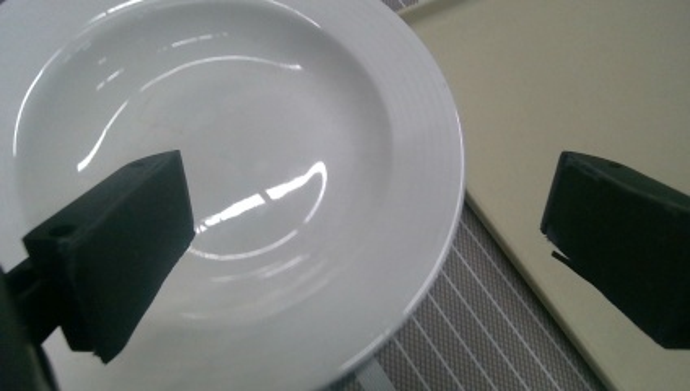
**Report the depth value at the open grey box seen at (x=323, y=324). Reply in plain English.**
I can't tell, because I don't see any open grey box.

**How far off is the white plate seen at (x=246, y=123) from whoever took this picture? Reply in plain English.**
The depth is 176mm.

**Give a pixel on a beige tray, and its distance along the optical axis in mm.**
(x=572, y=83), 219mm

